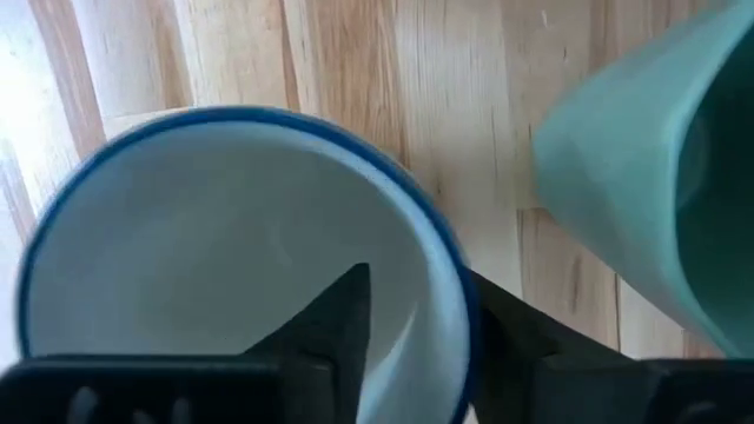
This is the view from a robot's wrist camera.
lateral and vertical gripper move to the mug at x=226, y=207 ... 2.5 inches left; 0.5 inches up.
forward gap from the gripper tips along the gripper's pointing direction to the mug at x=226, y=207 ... 1.1 inches.
